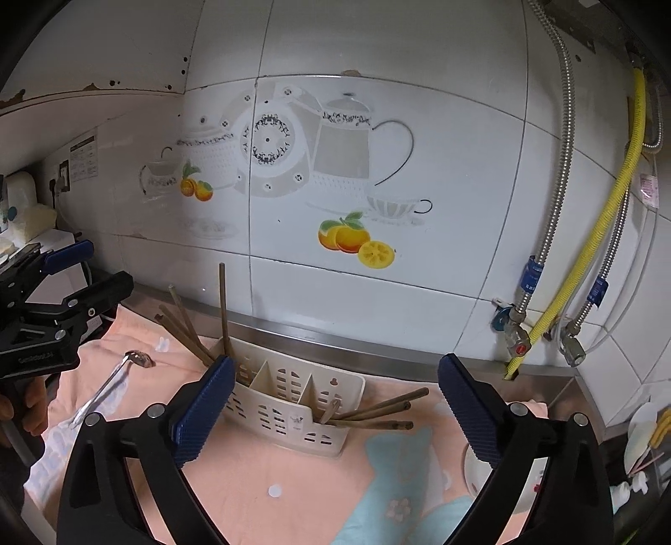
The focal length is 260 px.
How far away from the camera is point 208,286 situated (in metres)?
0.402

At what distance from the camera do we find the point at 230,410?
31.9 cm

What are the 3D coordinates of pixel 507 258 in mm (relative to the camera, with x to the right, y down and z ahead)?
(229, -36, 285)

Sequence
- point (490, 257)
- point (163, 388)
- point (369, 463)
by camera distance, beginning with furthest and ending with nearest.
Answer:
1. point (163, 388)
2. point (369, 463)
3. point (490, 257)

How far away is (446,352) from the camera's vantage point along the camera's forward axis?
14.80 inches

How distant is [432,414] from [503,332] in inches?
7.28

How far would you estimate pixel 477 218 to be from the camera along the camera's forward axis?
272mm

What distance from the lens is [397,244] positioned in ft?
1.017

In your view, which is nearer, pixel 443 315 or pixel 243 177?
pixel 243 177

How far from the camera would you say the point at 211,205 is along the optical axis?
1.078 feet

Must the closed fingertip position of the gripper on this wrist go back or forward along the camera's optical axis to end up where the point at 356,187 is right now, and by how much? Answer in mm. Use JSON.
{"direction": "forward", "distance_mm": 157}

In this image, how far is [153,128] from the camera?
27.7 cm

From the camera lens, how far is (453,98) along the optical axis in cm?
21.0

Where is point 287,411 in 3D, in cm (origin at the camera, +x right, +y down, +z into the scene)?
(-5.3, 14.1, 26.2)

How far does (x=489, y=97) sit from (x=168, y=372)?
64.7cm

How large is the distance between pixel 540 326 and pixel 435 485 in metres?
0.290

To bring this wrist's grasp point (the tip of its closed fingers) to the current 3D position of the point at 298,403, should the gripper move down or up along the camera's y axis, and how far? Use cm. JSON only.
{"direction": "down", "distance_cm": 11.5}

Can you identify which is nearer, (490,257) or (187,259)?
(490,257)

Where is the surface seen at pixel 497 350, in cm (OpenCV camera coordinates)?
(26.8, 10.7, 35.5)

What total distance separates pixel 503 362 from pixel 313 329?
1.091ft

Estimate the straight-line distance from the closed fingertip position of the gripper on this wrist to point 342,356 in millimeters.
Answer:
262

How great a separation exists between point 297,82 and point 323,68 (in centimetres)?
3.6

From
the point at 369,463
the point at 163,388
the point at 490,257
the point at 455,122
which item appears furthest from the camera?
the point at 163,388

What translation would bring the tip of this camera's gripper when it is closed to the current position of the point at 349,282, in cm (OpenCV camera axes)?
(1.8, -4.0, 21.9)

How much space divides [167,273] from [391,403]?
433 mm

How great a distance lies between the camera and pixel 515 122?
7.94 inches

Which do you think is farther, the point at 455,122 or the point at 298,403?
the point at 298,403
